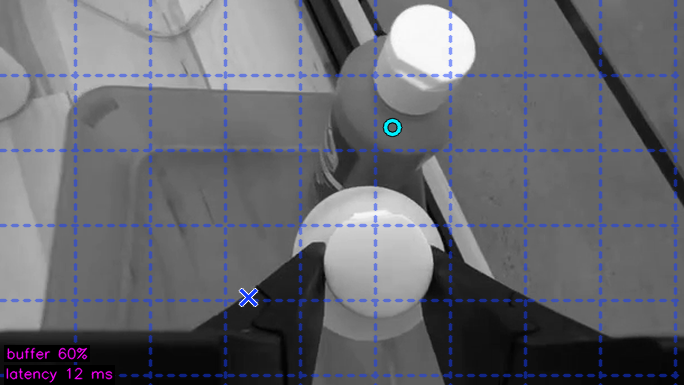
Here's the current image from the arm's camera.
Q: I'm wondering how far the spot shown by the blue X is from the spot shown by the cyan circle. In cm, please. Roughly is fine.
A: 8 cm
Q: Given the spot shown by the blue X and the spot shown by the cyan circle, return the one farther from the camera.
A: the spot shown by the cyan circle
